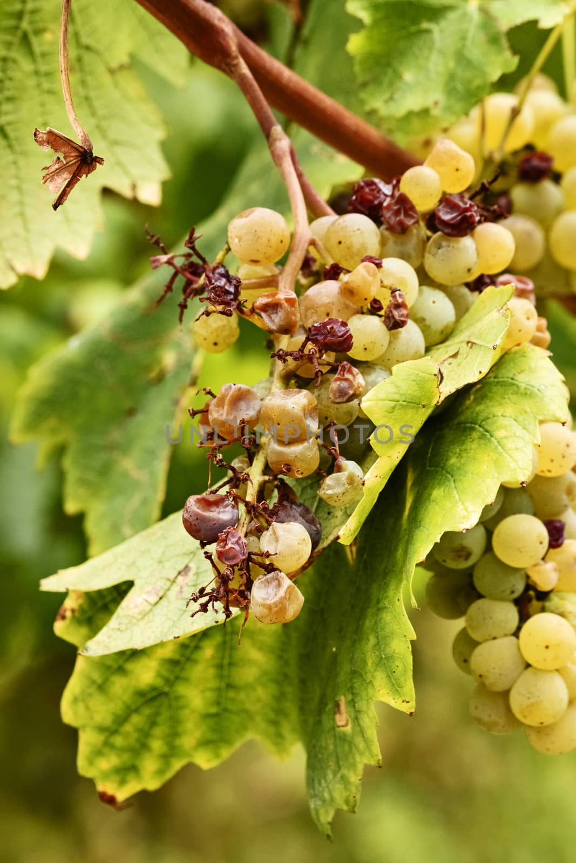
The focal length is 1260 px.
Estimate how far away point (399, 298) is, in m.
0.286
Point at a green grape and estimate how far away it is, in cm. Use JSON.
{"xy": [539, 697], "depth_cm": 31.0}
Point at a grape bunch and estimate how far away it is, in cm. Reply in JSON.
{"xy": [326, 356], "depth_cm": 27.3}
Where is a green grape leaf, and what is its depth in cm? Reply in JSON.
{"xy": [328, 629], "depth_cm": 33.5}
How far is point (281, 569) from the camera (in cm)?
25.7
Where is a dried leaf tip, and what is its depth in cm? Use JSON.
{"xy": [65, 165], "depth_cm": 26.9}
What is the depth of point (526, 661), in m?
0.318
